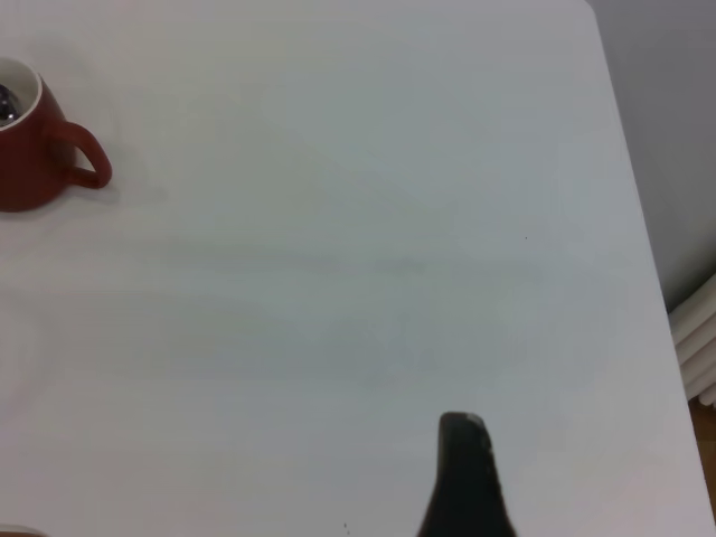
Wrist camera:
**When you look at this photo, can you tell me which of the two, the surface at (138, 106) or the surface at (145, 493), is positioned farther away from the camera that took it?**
The surface at (138, 106) is more distant.

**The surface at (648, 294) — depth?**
It's roughly 22 inches from the lens.

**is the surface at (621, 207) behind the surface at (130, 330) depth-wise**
yes

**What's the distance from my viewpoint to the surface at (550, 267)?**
22 inches from the camera.

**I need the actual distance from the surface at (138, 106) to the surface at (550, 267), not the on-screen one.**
That's roughly 15 inches.

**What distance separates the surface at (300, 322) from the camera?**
Somewhere near 20 inches.

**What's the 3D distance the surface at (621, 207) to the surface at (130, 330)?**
About 16 inches apart.

